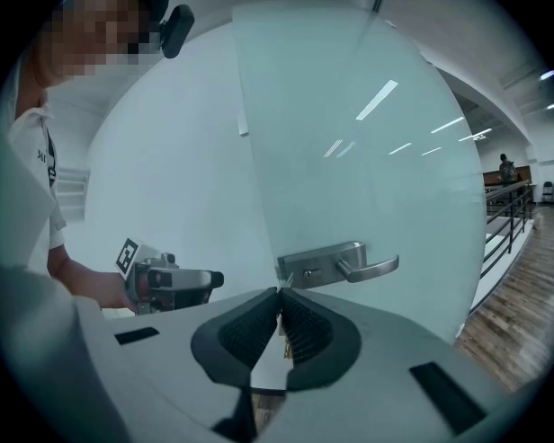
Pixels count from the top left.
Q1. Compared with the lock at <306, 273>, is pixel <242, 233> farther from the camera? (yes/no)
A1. yes

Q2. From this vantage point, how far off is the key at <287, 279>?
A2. 24.7 cm, roughly.

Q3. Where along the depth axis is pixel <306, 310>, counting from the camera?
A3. 7.4 cm, roughly.

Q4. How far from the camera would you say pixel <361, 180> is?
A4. 24.9 cm or so.

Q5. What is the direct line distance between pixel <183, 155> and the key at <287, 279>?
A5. Roughly 48.0 cm in a straight line.

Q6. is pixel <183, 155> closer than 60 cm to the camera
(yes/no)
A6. yes

